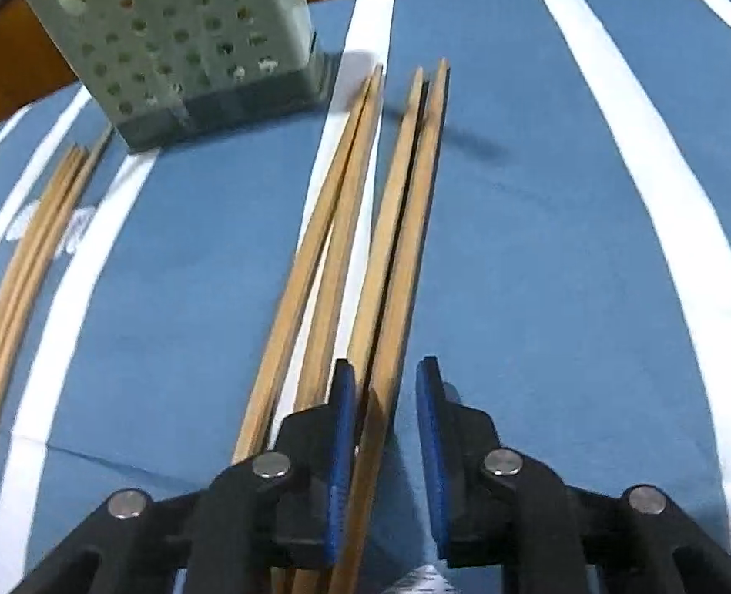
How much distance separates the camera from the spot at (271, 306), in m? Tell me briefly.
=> In camera coordinates, the spot at (271, 306) has a depth of 0.166m.
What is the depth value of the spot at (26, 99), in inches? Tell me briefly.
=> The camera is separated from the spot at (26, 99) by 54.0in.
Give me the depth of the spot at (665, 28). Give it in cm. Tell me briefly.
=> Looking through the camera, the spot at (665, 28) is about 21.1cm away.
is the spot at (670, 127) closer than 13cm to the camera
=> No
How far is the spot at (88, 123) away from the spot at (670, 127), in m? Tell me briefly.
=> The distance from the spot at (88, 123) to the spot at (670, 127) is 0.380m.
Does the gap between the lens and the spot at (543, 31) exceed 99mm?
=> Yes
